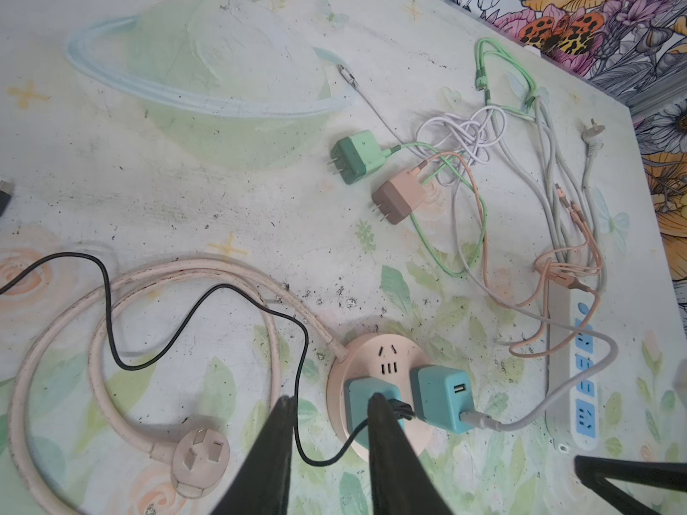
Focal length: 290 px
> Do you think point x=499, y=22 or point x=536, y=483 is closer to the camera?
point x=536, y=483
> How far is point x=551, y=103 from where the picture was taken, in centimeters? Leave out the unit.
52.7
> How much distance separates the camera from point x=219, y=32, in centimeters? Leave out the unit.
28.9
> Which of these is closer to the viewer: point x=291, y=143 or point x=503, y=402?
point x=291, y=143
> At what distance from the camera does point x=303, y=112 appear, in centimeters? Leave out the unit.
31.2
